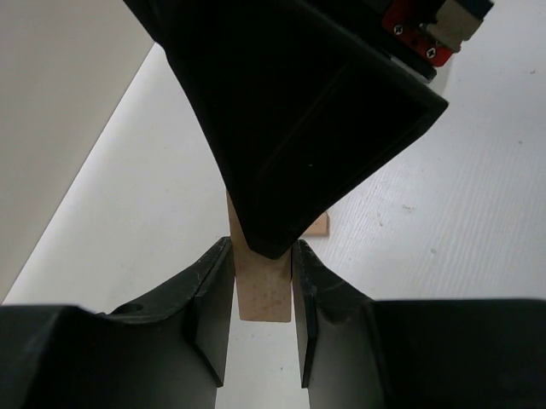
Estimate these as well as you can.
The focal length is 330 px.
> distance camera the spot at pixel [527, 168]
0.342 m.
> Let me know the depth of the spot at pixel [444, 18].
0.070 m.
> what depth is the spot at pixel [8, 176] at
0.499 m.
> Say the depth of the spot at pixel [81, 152].
0.583 m.
